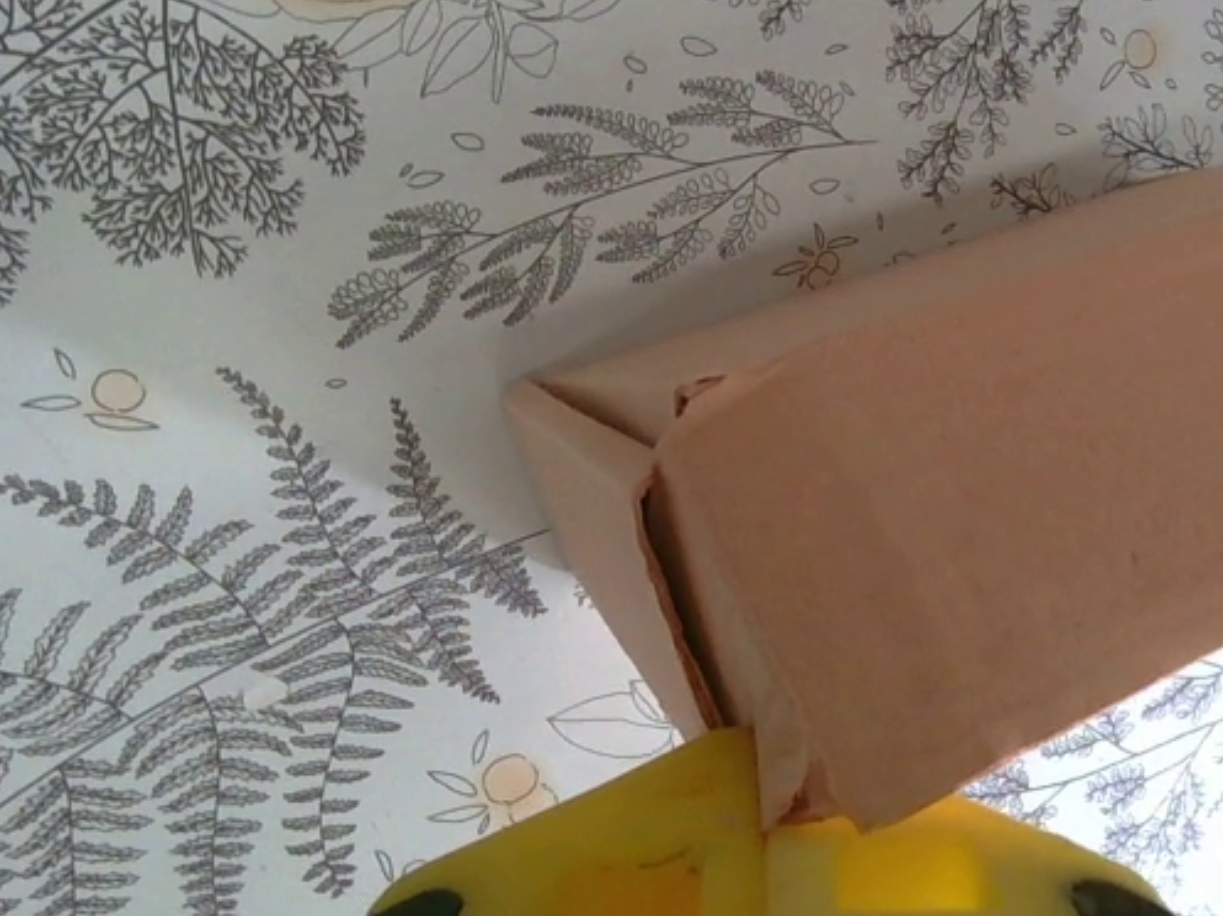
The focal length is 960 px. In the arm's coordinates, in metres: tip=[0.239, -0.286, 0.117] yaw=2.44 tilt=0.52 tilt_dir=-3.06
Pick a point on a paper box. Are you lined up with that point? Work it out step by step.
Paper box: pixel (906, 515)
Spot straight below the gripper: (569, 563)
Offset right in the image ≈ 0.009 m
Offset up in the image ≈ 0.028 m
Image right, in the arm's axes = (cos(yaw), sin(yaw)) = (cos(2.44), sin(2.44)) = (-0.764, 0.645)
Image up, in the arm's axes = (-sin(yaw), cos(yaw)) = (-0.645, -0.764)
Move = offset right × image right + offset up × image up = 0.009 × (-0.764, 0.645) + 0.028 × (-0.645, -0.764) = (-0.025, -0.016) m
Goal = tip + move = (0.239, -0.286) + (-0.025, -0.016) = (0.214, -0.302) m
Length of the move = √((-0.025)² + (-0.016)²) = 0.030 m
Lined up (within 0.02 m)? 0.030 ≥ 0.02, so no
